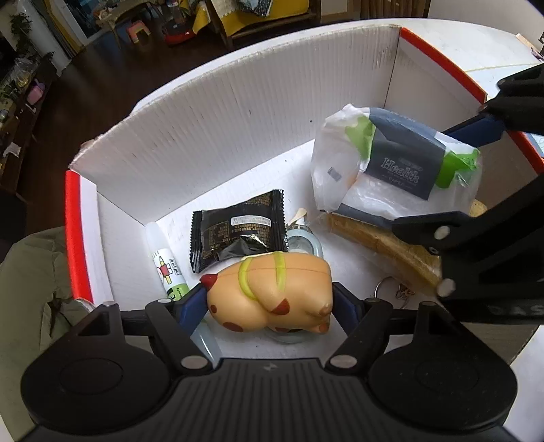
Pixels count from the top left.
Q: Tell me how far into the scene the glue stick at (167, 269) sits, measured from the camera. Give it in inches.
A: 7.5 in
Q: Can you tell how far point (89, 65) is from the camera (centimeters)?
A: 203.8 cm
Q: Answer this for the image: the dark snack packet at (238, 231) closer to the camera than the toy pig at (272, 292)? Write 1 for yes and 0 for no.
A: 0
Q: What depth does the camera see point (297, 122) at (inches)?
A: 8.1 in
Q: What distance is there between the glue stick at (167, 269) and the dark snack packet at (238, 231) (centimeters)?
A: 6.9 cm
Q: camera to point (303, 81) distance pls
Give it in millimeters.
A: 168 mm
